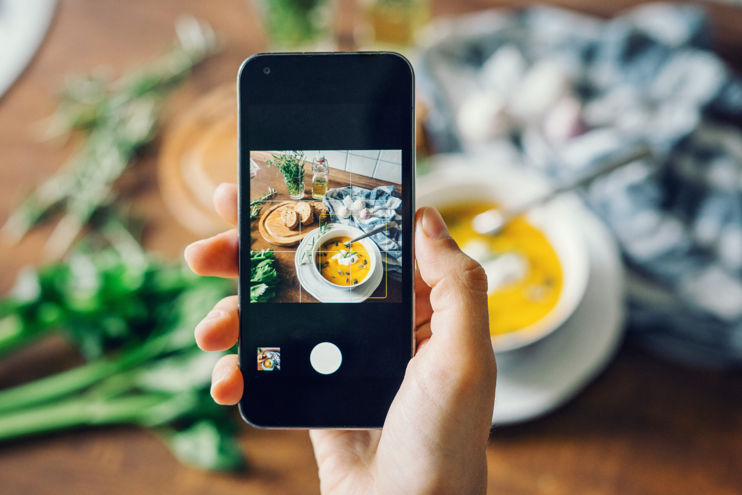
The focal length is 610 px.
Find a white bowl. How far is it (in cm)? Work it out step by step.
Position in the image: (540, 218)
Endpoints: (467, 166), (576, 307)
Span in pixels = √((576 − 467)² + (307 − 166)²) = 178 px
True span ≈ 14.3 cm
Depth = focal length × true span / span in pixels = 610 × 14.3 / 178 = 49.0 cm
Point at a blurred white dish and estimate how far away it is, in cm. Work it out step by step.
Position in the image: (567, 343)
Endpoints: (517, 421), (616, 247)
Span in pixels = √((616 − 517)² + (421 − 247)²) = 200 px
True span ≈ 15.4 cm
Depth = focal length × true span / span in pixels = 610 × 15.4 / 200 = 47.0 cm
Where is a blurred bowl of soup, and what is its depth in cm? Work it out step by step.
Position in the image: (518, 251)
Endpoints: (463, 165), (561, 324)
Span in pixels = √((561 − 463)² + (324 − 165)²) = 187 px
True span ≈ 15.1 cm
Depth = focal length × true span / span in pixels = 610 × 15.1 / 187 = 49.3 cm
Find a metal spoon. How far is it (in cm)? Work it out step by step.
Position in the image: (505, 217)
Endpoints: (474, 230), (649, 149)
Span in pixels = √((649 − 474)² + (230 − 149)²) = 193 px
True span ≈ 15.5 cm
Depth = focal length × true span / span in pixels = 610 × 15.5 / 193 = 49.0 cm
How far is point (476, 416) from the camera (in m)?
0.35
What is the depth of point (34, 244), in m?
0.55
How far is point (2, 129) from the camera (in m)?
0.59
